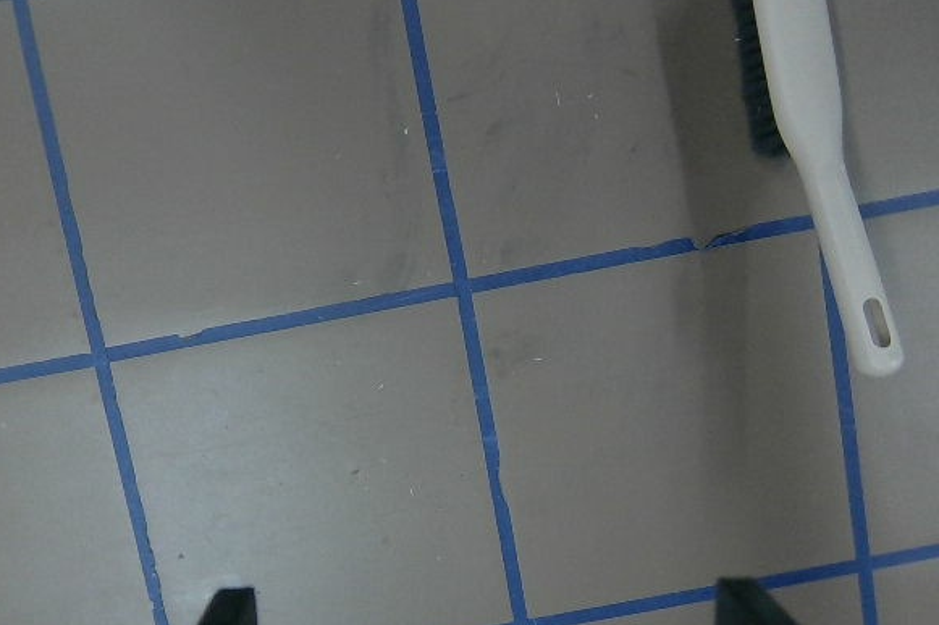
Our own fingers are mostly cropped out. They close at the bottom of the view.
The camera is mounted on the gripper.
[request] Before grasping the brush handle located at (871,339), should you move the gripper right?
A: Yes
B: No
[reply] A
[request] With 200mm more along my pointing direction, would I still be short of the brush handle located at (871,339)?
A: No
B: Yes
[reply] B
